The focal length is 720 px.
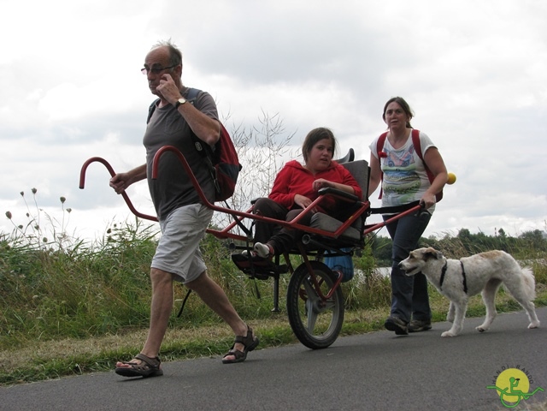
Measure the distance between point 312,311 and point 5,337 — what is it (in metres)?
3.11

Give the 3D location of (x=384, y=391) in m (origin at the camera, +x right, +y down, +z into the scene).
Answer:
(0.62, 1.04, 4.03)

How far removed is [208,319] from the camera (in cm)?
783

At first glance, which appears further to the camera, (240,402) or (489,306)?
(489,306)

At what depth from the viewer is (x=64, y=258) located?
903 centimetres

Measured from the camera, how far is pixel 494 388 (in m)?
3.96

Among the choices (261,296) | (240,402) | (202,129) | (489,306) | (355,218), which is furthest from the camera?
(261,296)

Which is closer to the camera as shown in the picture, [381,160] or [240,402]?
[240,402]

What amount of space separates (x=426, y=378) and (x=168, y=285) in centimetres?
184

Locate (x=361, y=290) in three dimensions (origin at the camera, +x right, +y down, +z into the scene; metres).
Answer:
(1.17, 1.14, 9.66)

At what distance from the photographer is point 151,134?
211 inches

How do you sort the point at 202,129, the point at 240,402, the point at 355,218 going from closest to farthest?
1. the point at 240,402
2. the point at 202,129
3. the point at 355,218

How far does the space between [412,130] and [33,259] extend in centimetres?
494

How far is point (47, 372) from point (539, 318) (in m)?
5.11

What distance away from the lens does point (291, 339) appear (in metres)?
6.56

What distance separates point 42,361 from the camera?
5.44 m

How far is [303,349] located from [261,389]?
70.7 inches

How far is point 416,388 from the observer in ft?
13.3

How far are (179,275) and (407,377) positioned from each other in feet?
5.59

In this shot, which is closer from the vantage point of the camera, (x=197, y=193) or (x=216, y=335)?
(x=197, y=193)

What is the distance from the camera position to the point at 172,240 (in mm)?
5066

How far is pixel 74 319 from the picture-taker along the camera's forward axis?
766cm

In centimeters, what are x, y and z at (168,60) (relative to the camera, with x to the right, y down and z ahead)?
(-77, -106, 529)
